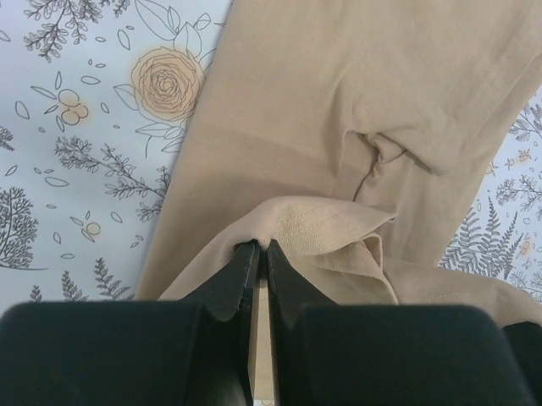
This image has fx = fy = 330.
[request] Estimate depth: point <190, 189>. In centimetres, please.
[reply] 19.8 cm.
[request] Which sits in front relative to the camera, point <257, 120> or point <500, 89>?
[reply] Point <257, 120>.
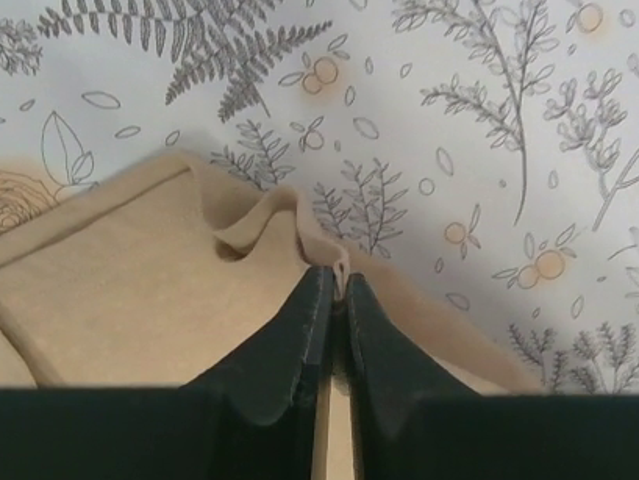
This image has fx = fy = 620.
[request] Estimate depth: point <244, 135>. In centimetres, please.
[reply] 21.4 cm.
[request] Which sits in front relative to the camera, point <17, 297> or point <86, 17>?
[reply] Point <86, 17>.
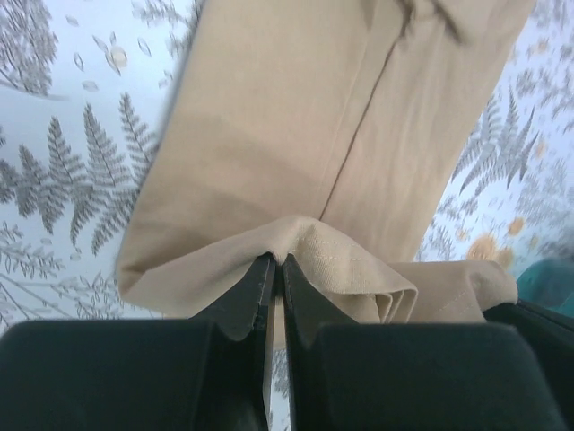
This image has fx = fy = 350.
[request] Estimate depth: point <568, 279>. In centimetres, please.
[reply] 39.5 cm.
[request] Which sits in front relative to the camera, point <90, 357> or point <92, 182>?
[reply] Point <90, 357>.
